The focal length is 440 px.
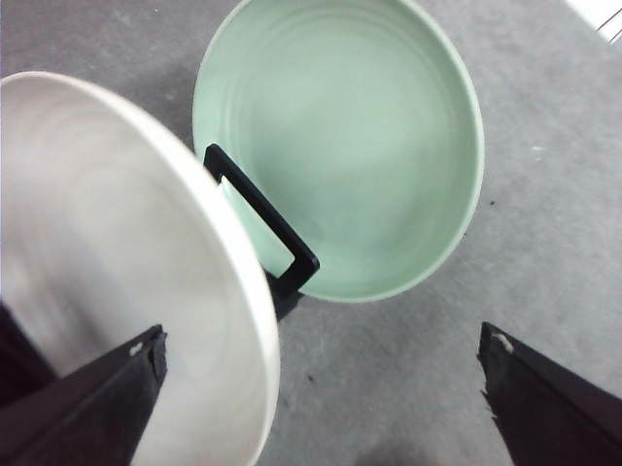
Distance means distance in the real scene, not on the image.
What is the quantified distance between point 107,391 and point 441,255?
0.20m

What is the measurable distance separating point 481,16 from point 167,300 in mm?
528

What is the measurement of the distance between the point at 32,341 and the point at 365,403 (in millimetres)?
222

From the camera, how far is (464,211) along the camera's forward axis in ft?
0.81

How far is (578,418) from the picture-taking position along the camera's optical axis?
82 mm

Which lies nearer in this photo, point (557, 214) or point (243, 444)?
point (243, 444)

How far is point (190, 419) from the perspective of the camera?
225 millimetres

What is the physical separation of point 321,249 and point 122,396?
225mm

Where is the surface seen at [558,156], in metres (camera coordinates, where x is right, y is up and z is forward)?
(0.261, 0.084, 0.493)

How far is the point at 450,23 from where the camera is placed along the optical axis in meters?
0.53

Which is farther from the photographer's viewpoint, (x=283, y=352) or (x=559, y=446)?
(x=283, y=352)

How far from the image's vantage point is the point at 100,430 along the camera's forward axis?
9.1cm

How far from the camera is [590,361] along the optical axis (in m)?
0.40

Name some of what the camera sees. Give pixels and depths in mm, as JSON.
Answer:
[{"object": "black rack post", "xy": [265, 216], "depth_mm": 290}]

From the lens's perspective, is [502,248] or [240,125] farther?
[502,248]

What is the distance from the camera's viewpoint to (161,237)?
20.7 cm

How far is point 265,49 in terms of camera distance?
0.29m

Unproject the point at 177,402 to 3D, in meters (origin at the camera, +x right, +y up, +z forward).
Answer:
(-0.076, -0.089, 0.232)
